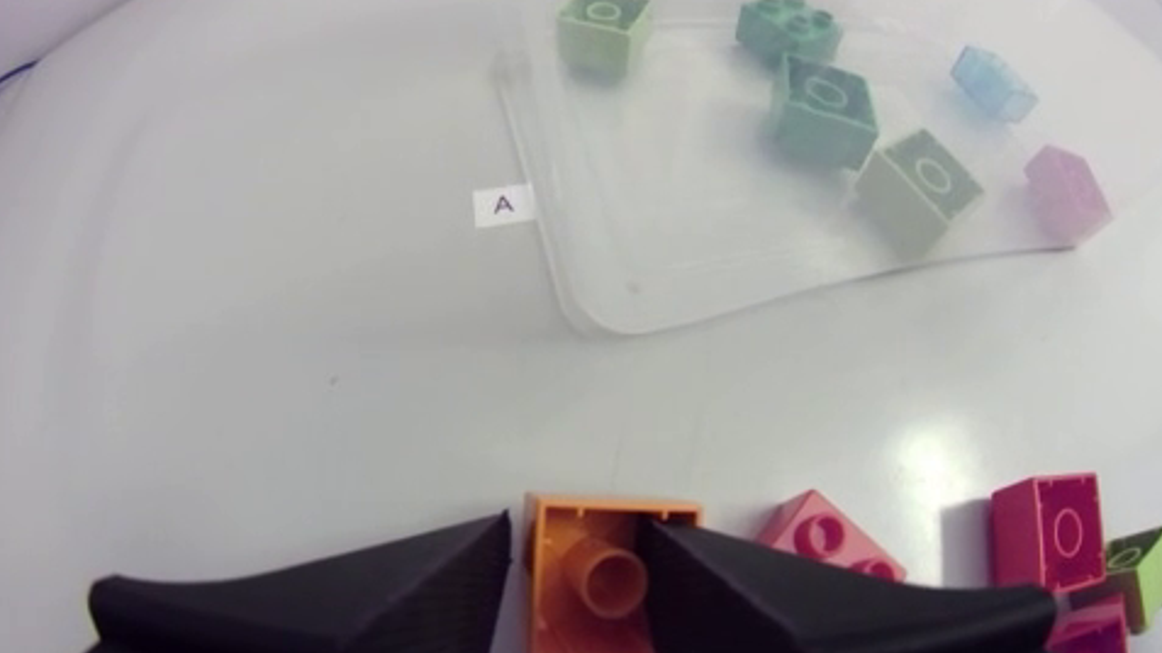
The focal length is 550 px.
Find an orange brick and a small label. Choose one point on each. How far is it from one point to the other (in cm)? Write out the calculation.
Orange brick: pixel (600, 590), depth ≈ 9.5 cm
Small label: pixel (503, 203), depth ≈ 16.0 cm
Difference in the image plane ≈ 9.5 cm
Depth difference = 16.0 - 9.5 = 6.5 cm
Distance = sqrt(difference in the image plane^2 + depth difference^2) = sqrt(9.5^2 + 6.5^2) = 11.5 cm
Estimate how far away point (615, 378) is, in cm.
13.8
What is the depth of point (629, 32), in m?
0.153
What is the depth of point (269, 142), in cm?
17.8
